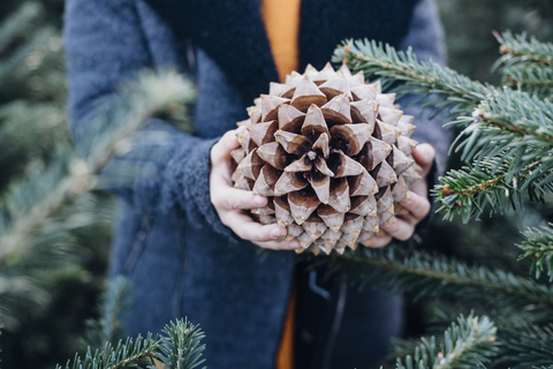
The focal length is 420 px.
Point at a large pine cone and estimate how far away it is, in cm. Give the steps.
Pixel: (326, 158)
Opposite edges: (278, 84), (377, 232)
Size in pixels = √((377 − 278)² + (232 − 84)²) = 178 px
Actual size ≈ 17.0 cm
Distance = focal length × actual size / size in pixels = 420 × 17.0 / 178 = 40.1 cm
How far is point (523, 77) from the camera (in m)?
0.477
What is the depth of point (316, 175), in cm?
40.6
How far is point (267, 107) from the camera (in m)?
0.408
